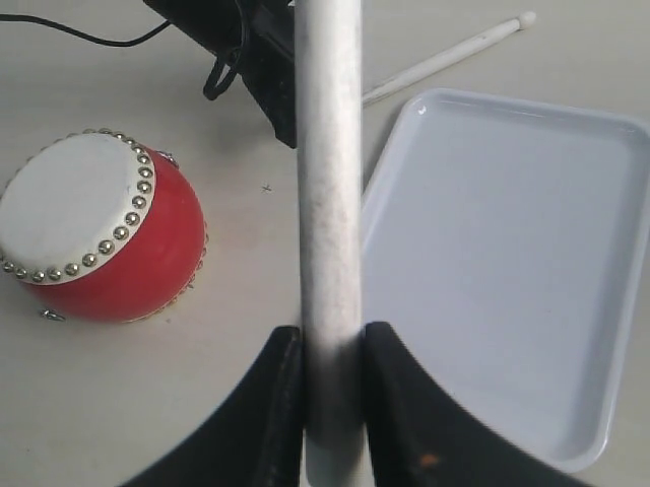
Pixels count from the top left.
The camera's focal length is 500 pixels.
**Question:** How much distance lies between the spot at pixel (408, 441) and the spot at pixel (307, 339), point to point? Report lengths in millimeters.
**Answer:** 42 millimeters

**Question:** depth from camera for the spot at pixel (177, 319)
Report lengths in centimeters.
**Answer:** 40.3 centimeters

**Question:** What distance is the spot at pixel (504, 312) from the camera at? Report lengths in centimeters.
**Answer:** 34.3 centimeters

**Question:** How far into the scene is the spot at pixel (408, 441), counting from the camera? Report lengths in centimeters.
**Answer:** 7.0 centimeters

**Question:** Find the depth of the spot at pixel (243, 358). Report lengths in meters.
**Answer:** 0.375 meters

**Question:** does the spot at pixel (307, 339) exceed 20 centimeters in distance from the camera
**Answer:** No

